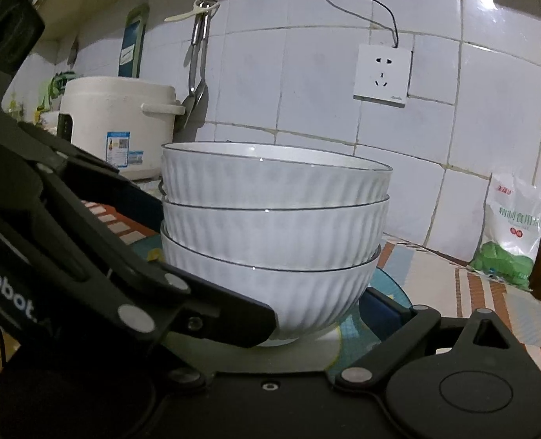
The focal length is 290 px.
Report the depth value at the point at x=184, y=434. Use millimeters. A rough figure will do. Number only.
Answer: 40
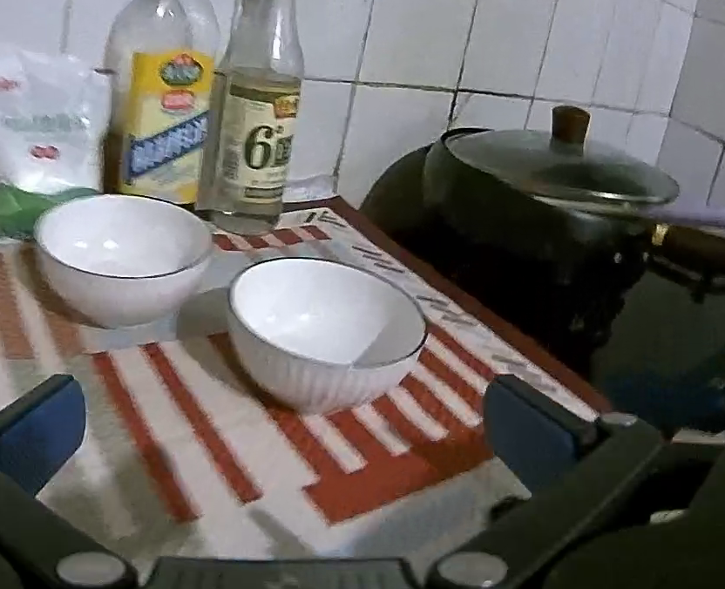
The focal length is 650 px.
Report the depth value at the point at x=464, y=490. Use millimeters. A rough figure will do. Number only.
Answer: 360
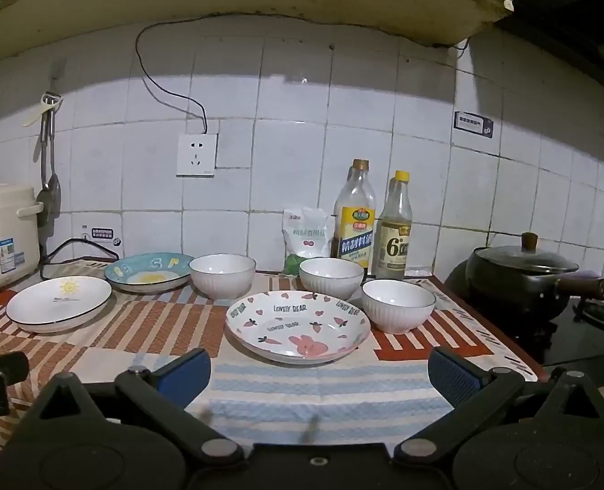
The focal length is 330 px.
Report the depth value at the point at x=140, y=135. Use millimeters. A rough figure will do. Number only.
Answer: 672
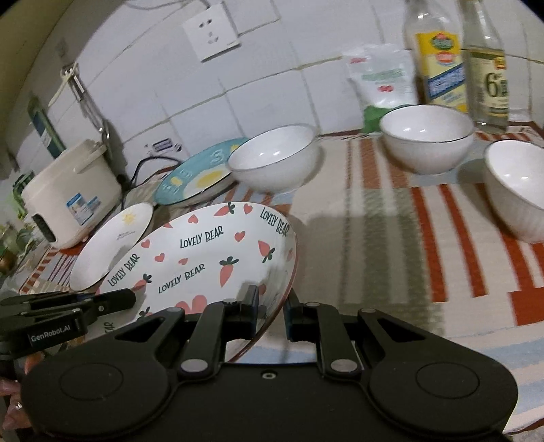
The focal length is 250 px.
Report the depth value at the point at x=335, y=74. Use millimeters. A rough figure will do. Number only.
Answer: 352
